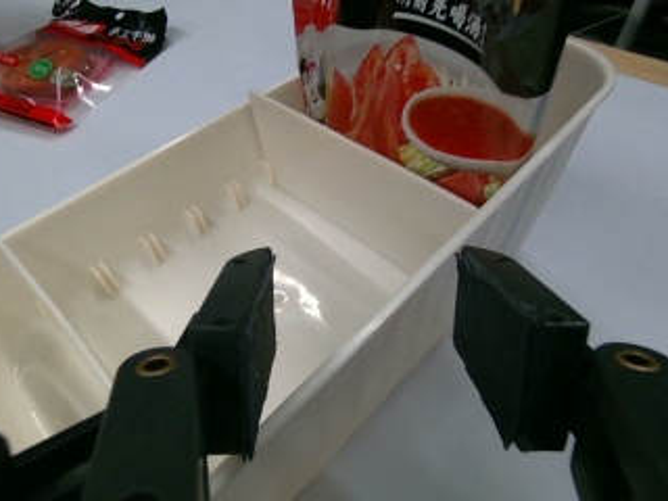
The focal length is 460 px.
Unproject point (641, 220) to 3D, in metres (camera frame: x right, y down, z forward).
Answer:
(0.157, -0.015, 0.232)

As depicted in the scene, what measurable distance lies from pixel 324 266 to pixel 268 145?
6.8cm

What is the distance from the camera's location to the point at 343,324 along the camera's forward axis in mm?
196

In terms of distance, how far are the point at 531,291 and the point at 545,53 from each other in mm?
68

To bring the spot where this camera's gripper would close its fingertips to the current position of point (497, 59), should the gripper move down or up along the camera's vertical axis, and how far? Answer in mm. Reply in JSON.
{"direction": "up", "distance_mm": 60}

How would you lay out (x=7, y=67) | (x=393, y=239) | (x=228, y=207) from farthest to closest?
(x=7, y=67) → (x=228, y=207) → (x=393, y=239)

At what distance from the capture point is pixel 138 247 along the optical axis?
0.21m

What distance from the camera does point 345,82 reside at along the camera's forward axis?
19.0cm

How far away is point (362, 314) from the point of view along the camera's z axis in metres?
0.20

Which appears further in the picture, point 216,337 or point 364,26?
point 364,26

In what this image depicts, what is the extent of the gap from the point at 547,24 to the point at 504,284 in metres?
0.07

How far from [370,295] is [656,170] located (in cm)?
18.3

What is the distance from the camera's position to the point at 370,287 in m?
0.21

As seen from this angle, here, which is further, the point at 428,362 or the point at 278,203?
the point at 278,203

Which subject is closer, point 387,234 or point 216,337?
point 216,337

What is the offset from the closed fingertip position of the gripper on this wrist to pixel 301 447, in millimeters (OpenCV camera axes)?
(-14, 34, -19)

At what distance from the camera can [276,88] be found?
229 mm

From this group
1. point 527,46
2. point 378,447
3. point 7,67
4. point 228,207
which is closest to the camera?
point 527,46

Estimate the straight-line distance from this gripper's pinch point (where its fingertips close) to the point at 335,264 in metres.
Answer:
0.10

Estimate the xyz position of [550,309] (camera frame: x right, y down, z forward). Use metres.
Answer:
(0.034, 0.010, 0.073)

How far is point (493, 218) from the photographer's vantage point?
0.341 feet

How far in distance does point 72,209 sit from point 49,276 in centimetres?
3.1

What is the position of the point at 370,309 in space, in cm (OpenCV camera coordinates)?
(1.6, 2.6, 20.0)

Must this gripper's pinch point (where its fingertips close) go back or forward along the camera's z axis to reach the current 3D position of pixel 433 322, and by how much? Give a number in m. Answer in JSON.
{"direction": "forward", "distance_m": 0.036}

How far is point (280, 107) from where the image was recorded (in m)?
0.20

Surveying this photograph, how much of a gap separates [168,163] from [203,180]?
2.2 cm

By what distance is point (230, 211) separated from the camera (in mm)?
238
